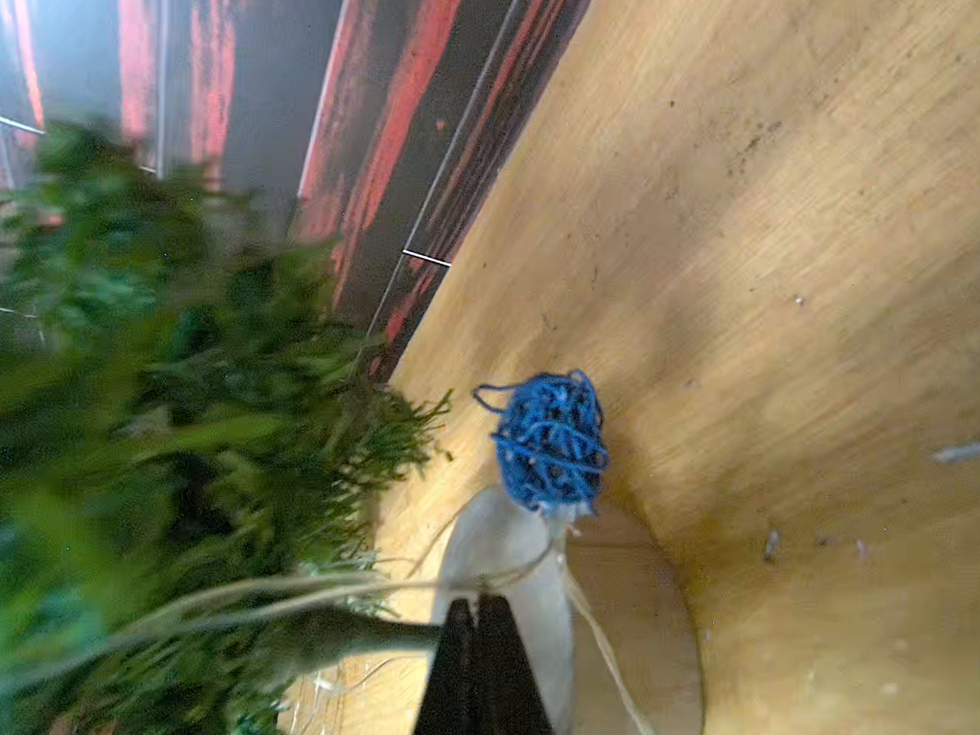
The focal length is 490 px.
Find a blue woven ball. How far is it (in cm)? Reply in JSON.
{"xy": [551, 452], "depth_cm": 16.0}
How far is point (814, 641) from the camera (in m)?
0.125
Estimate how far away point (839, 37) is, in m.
0.159
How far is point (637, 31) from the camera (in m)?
0.272
